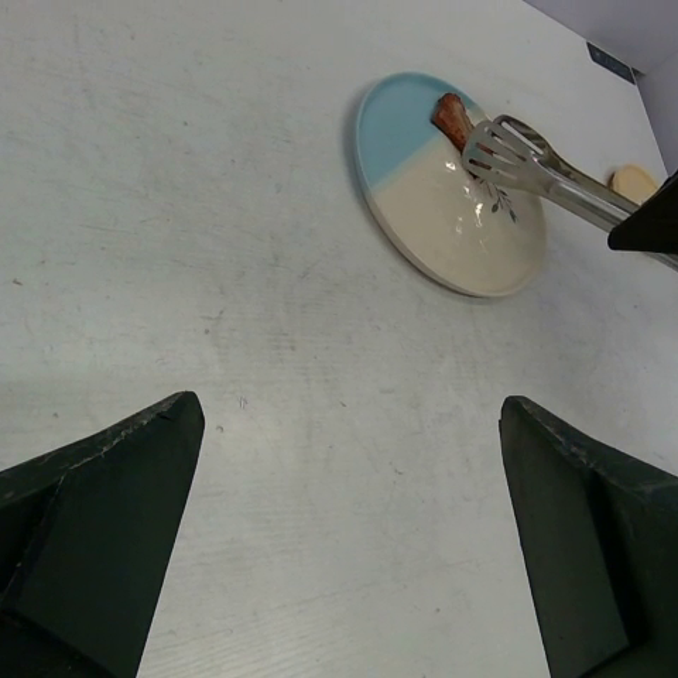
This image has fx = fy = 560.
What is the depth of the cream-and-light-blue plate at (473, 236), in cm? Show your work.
Actual size ≈ 20.4 cm
Edge pixels: (377, 83), (511, 293)
Apparent size = √((511 − 377)² + (293 − 83)²) = 249 px
Depth = focal length × actual size ÷ apparent size = 560 × 20.4 ÷ 249 = 45.9 cm
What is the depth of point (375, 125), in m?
0.436
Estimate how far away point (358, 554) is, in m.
0.324
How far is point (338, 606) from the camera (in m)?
0.307
